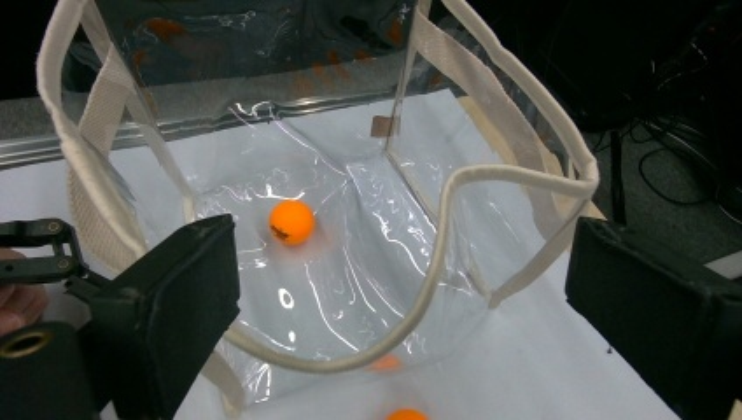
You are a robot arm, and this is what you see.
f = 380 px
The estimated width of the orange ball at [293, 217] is 3.9 centimetres.
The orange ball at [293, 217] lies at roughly 34.4 centimetres from the camera.
